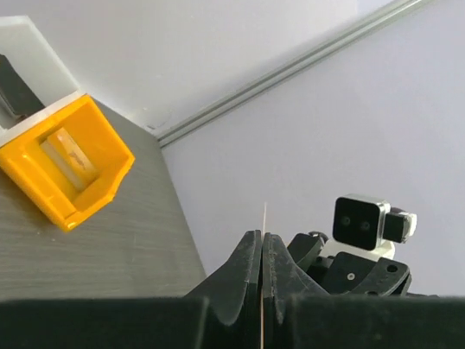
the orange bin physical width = 123 mm.
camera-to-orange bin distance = 545 mm.
